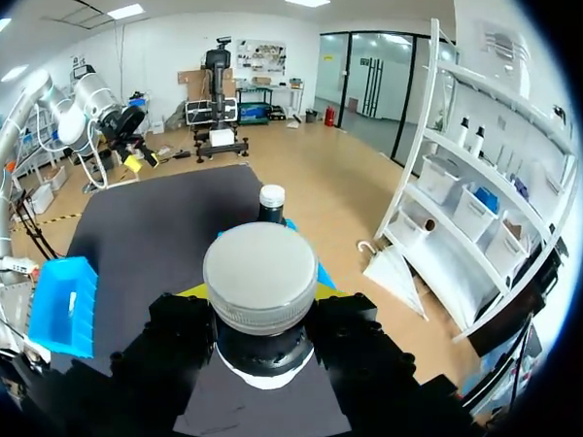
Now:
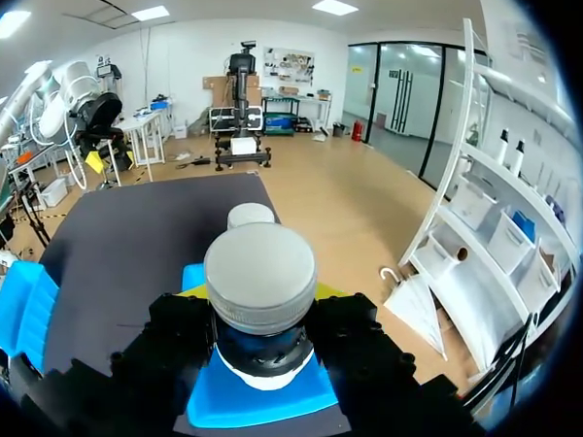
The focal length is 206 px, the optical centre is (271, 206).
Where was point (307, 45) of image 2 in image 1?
[279, 35]
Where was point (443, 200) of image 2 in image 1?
[411, 178]
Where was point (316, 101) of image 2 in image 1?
[288, 90]
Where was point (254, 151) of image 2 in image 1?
[232, 142]
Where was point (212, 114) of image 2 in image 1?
[188, 107]
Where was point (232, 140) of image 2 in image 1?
[211, 132]
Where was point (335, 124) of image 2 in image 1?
[308, 111]
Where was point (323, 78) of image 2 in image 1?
[295, 67]
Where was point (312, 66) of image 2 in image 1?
[284, 56]
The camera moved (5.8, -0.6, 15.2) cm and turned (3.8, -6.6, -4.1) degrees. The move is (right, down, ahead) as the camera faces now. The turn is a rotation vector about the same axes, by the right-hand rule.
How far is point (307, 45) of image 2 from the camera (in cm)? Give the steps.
In image 1: (279, 35)
Lens distortion: too large to triangulate
Depth ≈ 320.7 cm
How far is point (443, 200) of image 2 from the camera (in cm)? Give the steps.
In image 1: (411, 178)
Lens distortion: too large to triangulate
Depth ≈ 203.9 cm
